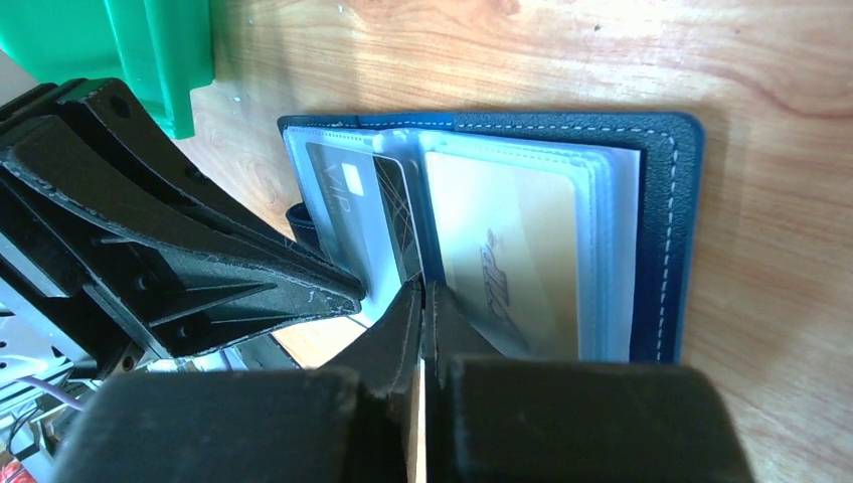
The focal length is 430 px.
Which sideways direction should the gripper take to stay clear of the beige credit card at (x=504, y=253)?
left
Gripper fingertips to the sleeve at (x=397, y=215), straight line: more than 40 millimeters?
no
